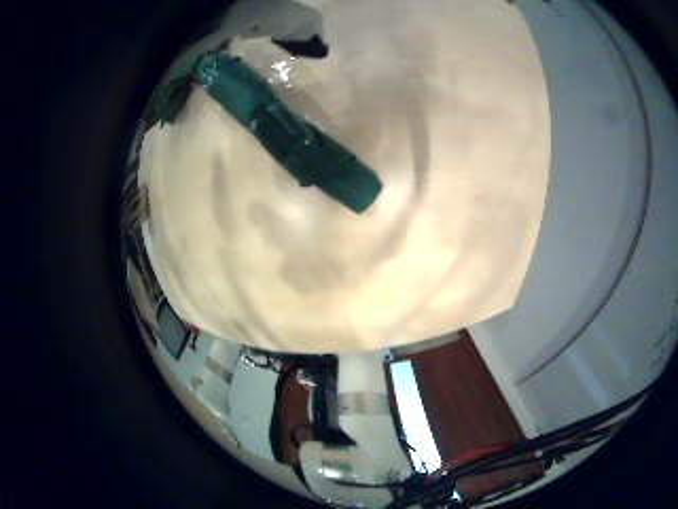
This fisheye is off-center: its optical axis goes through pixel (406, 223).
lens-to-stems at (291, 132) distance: 3.3 inches
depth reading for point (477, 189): 6.4 inches
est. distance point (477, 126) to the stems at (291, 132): 6.4 inches
